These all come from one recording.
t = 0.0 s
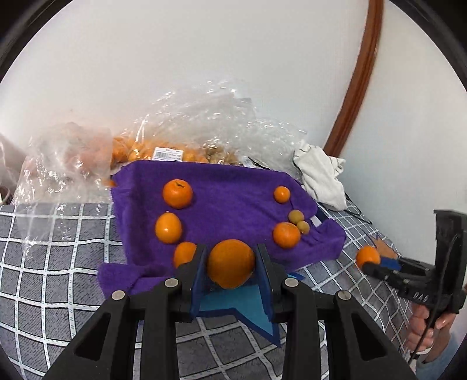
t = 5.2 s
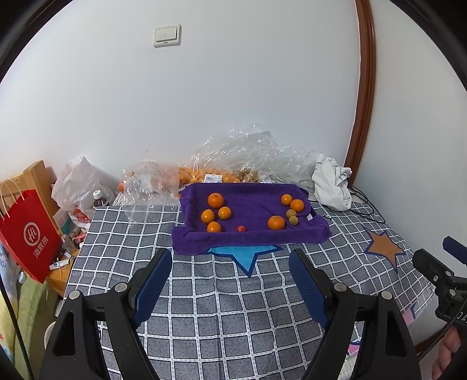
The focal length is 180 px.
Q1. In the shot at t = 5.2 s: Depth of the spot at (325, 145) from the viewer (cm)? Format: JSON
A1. {"value_cm": 67.5}

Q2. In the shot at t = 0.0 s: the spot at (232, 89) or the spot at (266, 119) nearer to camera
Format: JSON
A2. {"value": "spot at (232, 89)"}

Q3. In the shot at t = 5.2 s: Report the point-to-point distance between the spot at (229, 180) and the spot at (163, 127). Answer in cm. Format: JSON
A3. {"value_cm": 29.7}

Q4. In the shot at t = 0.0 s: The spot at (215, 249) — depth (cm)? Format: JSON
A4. {"value_cm": 11.2}

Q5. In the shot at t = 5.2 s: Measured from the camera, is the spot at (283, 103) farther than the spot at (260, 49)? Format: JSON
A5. {"value": true}

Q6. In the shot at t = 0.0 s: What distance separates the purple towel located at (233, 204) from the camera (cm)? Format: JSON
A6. {"value_cm": 29.9}

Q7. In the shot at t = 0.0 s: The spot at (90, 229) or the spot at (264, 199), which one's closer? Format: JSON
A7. {"value": "spot at (90, 229)"}

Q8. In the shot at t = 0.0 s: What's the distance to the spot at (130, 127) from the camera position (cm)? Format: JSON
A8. {"value_cm": 30.6}

